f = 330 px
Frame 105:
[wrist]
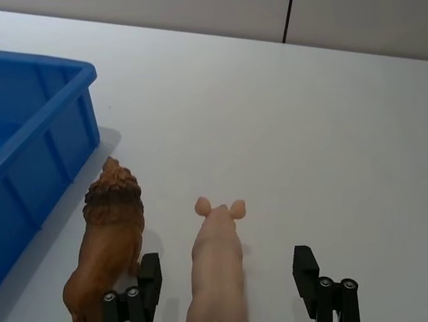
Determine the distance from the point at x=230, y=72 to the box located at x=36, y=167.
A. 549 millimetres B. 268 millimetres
B
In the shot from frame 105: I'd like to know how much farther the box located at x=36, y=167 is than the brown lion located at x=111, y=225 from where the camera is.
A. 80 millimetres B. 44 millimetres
B
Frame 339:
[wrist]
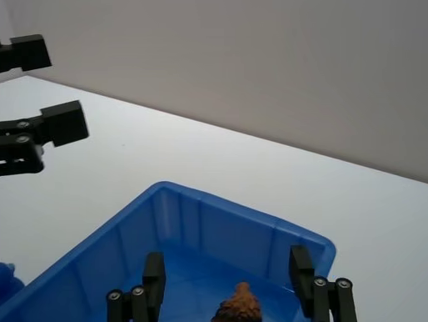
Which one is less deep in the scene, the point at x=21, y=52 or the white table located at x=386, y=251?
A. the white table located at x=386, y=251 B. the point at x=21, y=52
B
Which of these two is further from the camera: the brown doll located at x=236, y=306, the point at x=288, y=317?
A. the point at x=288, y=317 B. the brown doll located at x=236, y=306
A
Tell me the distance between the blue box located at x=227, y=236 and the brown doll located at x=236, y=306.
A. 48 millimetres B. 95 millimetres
B
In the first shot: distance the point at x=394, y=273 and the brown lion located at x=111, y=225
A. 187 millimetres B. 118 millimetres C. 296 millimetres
A
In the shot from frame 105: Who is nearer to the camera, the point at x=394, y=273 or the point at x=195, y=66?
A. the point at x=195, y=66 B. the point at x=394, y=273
B
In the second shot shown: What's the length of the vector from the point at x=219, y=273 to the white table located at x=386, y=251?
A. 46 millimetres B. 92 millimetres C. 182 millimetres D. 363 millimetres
C
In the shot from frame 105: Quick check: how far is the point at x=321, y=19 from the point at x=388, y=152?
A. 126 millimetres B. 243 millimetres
B
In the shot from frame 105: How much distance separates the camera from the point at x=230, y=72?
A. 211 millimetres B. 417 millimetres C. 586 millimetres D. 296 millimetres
B
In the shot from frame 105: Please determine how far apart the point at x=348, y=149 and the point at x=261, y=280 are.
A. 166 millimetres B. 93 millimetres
A
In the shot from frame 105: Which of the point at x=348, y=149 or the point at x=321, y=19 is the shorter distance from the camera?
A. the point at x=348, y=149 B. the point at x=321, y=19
A
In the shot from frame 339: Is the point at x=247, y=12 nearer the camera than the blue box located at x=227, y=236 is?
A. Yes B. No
B
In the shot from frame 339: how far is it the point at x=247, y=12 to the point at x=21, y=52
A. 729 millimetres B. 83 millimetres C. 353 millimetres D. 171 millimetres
C
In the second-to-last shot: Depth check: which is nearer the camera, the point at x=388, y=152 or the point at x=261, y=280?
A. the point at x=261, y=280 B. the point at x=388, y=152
A
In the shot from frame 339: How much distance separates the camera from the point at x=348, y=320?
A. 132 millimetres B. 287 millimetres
A
